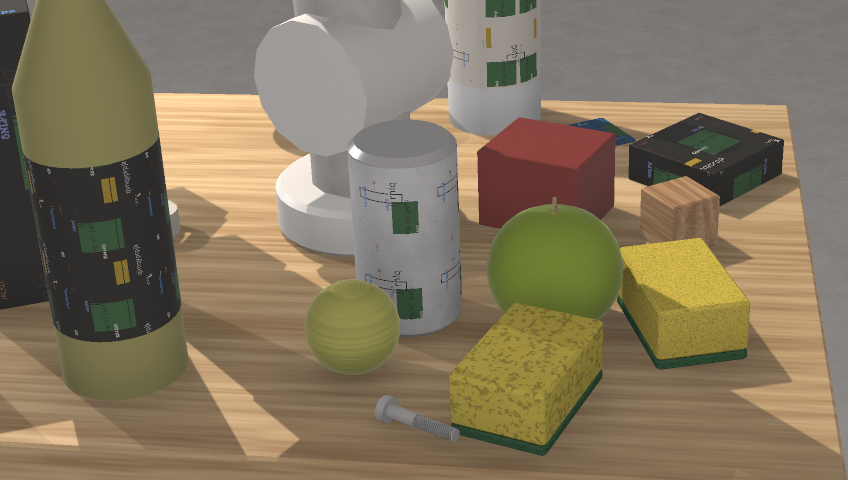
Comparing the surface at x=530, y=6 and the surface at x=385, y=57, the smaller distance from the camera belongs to the surface at x=385, y=57.
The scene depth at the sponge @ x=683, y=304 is 34.6 in.
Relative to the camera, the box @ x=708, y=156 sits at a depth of 42.9 in.
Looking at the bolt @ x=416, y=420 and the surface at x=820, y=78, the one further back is the surface at x=820, y=78.
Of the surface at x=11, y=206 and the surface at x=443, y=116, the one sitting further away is the surface at x=443, y=116.
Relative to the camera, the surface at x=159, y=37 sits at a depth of 131.9 in.
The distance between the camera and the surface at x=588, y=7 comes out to 134.4 in.
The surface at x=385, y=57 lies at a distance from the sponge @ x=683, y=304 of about 10.2 in.
